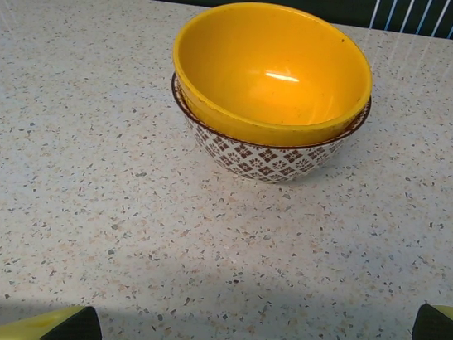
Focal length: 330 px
(1) Tell me if the tool tip is pointed at the patterned bowl @ (259, 159) with no more than 3 centimetres of miss.
Options: Yes | No
Solution: Yes
(2) I need the distance between the fingertips and the yellow bowl @ (272, 70).
Options: 34.9 centimetres | 18.1 centimetres | 130.4 centimetres | 67.5 centimetres
Solution: 18.1 centimetres
(3) What advance is still needed to bring the fingertips level with the patterned bowl @ (259, 159)?
Options: 17.2 centimetres | 5.2 centimetres | 9.4 centimetres
Solution: 9.4 centimetres
